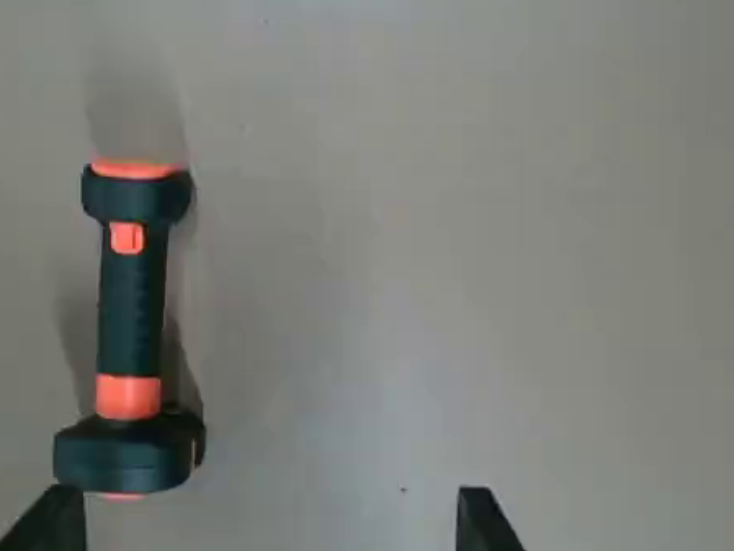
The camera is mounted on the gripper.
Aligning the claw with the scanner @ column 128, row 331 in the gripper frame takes 0.082 m left and 0.011 m up.
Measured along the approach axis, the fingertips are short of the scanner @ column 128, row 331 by 0.155 m.
